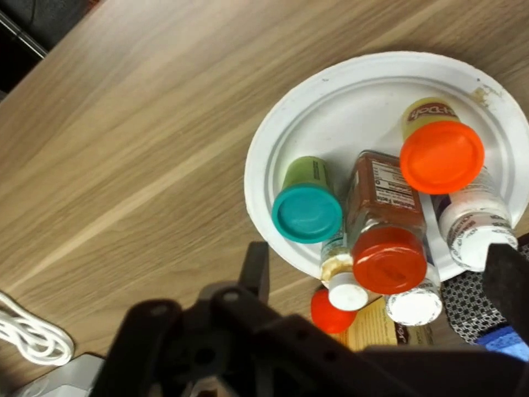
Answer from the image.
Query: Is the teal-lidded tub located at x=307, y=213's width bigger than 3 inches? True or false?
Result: false
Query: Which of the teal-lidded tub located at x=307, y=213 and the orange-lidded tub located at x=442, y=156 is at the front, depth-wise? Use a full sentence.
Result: Measured from the camera, the closer of the teal-lidded tub located at x=307, y=213 and the orange-lidded tub located at x=442, y=156 is the orange-lidded tub.
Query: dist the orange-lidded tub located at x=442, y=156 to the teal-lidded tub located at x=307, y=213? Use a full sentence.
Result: As the crow flies, the orange-lidded tub located at x=442, y=156 to the teal-lidded tub located at x=307, y=213 is 0.10 meters.
